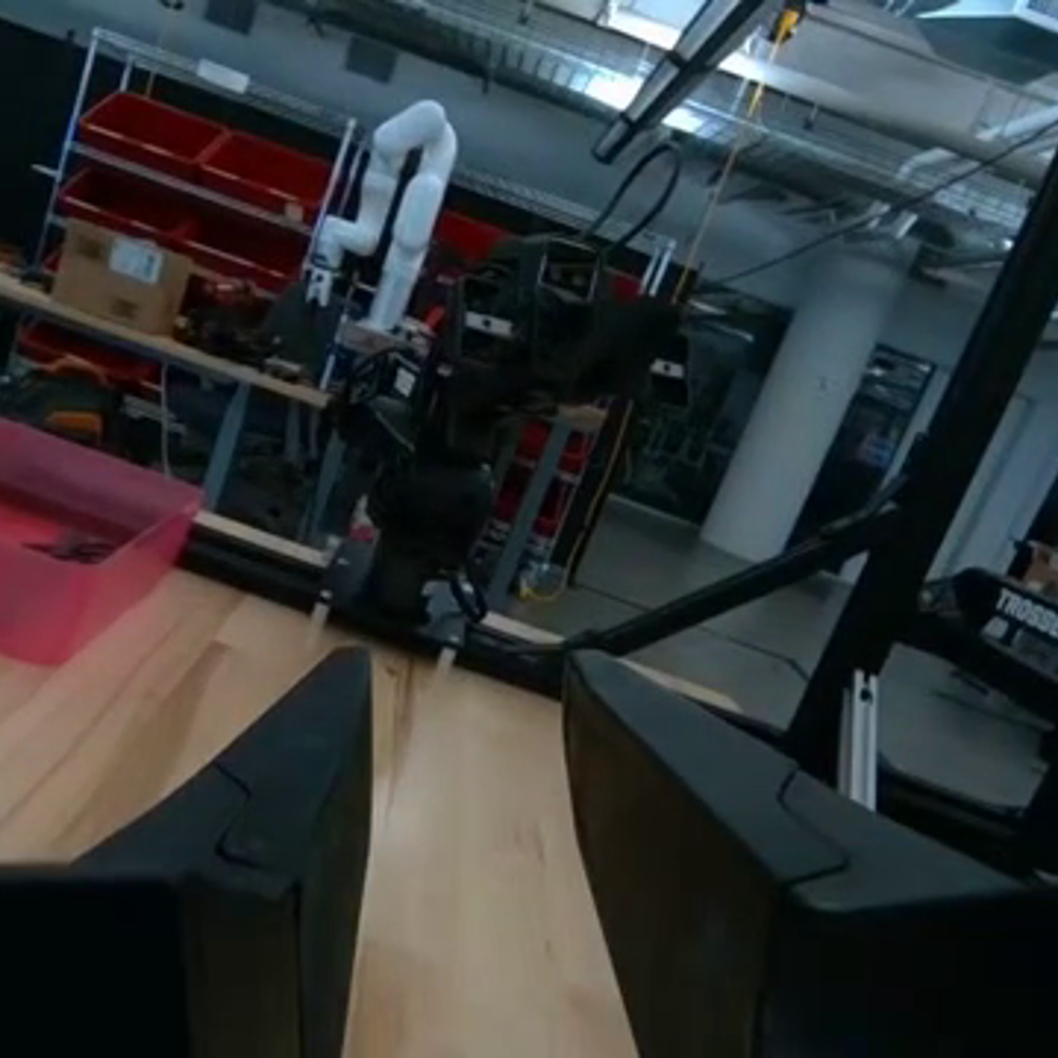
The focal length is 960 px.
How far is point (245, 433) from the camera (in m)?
3.056
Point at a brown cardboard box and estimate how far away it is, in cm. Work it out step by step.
Location: (116, 277)
Edge pixels: (59, 258), (182, 297)
Apparent span = √((182 - 59)² + (297 - 258)²) = 129 px
Real span ≈ 35.4 cm
Distance = focal length · real span / apparent span = 960 · 35.4 / 129 = 263.4 cm
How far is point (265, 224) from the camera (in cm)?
347.6
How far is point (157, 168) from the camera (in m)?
3.415
